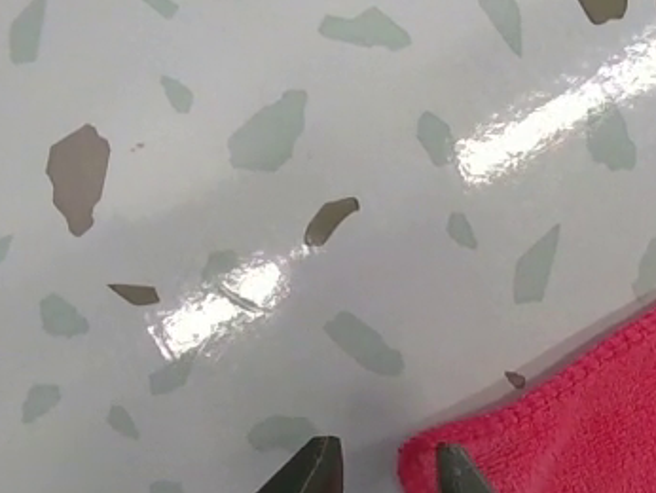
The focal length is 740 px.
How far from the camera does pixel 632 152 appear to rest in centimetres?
15.5

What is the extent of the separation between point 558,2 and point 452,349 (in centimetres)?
7.7

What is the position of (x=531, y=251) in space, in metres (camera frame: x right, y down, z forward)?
(0.044, 0.001, 0.158)

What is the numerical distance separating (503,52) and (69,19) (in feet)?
0.29

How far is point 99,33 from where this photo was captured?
0.540 ft

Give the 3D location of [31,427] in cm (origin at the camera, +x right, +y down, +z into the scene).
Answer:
(-6.6, 4.1, 17.1)

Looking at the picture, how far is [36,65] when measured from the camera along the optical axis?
0.17 meters

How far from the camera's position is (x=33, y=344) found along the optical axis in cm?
17.0

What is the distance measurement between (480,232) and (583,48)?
0.144ft

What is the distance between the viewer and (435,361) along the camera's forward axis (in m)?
0.16

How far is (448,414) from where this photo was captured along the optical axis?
162 millimetres

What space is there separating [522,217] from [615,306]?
0.095 feet

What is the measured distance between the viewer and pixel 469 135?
158 mm

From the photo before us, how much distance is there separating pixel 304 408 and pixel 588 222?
7.5cm

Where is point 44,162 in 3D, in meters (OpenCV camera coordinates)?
(-0.059, -0.017, 0.167)

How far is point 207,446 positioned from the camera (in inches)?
6.59

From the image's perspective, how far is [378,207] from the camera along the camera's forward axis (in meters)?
0.16

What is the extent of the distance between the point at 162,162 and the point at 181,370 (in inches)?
1.78
